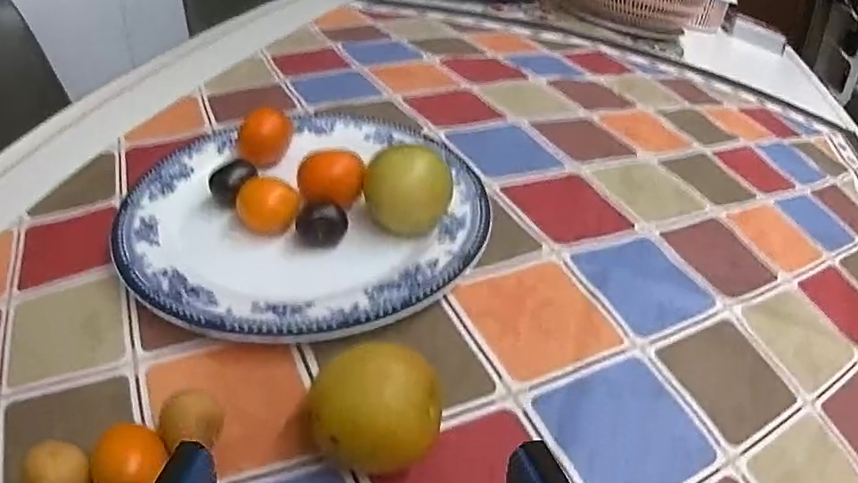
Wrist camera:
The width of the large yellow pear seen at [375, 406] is 5 cm.
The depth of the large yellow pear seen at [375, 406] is 18 cm.
